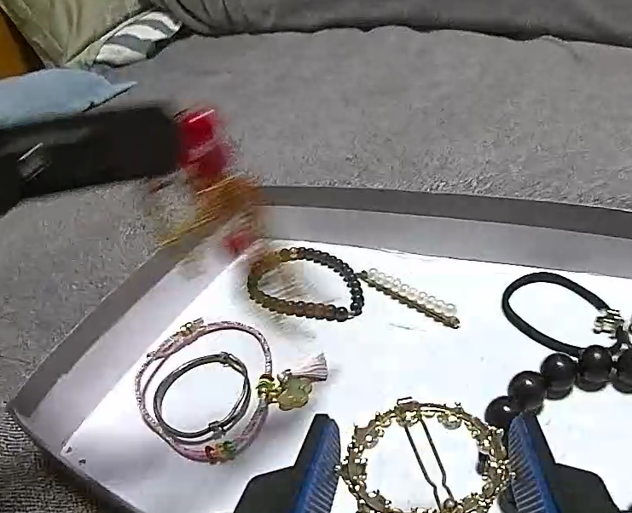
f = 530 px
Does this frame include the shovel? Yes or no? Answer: No
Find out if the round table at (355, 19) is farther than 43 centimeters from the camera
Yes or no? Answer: I can't see the round table here.
